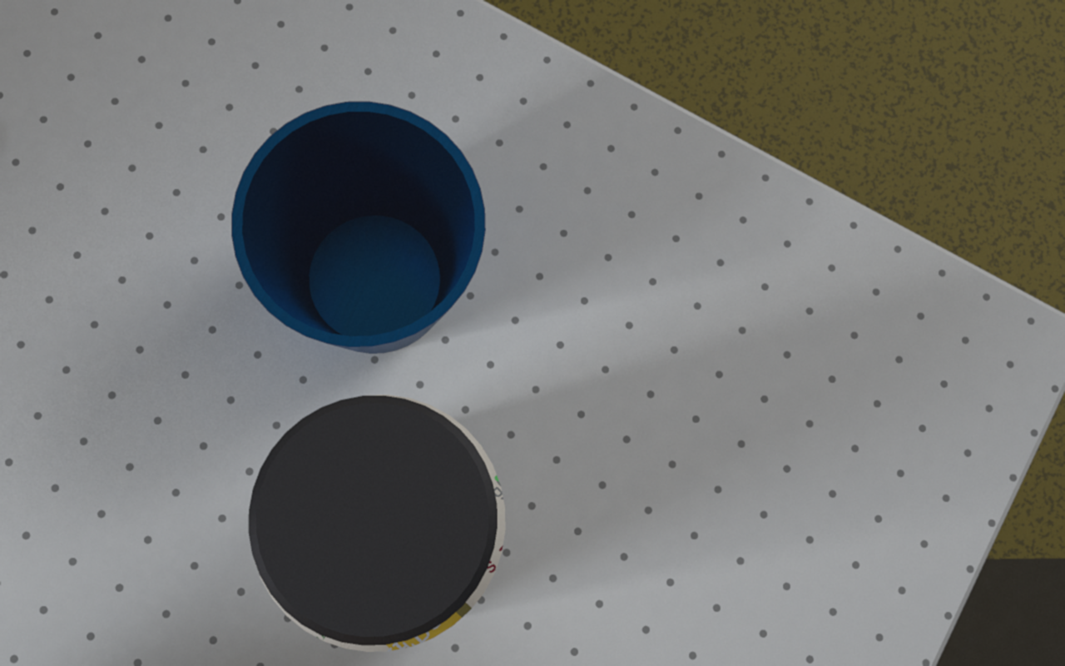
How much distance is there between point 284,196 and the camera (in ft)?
1.308

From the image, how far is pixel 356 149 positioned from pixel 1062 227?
0.858 meters

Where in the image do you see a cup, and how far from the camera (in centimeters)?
(359, 226), 44.7 centimeters

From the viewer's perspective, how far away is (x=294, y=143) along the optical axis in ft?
1.250

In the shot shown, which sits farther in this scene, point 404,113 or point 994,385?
point 994,385

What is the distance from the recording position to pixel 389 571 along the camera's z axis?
297 millimetres

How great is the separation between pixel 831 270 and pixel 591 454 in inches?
4.07

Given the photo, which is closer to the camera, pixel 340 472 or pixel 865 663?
pixel 340 472

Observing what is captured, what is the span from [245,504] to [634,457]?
0.417 ft

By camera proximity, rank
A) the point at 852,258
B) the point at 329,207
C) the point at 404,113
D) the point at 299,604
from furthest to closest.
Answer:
the point at 852,258 > the point at 329,207 > the point at 404,113 > the point at 299,604

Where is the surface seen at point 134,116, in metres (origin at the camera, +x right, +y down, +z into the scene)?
(-0.134, -0.072, 0.453)

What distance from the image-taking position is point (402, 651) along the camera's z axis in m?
0.428

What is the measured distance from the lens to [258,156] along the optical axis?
373mm

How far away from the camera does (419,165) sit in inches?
15.73

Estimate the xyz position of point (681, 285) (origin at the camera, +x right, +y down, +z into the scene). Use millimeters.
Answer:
(50, -16, 454)

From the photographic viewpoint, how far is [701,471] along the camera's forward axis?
1.456 feet

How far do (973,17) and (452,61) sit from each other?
0.797m

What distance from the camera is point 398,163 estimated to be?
40.5 centimetres
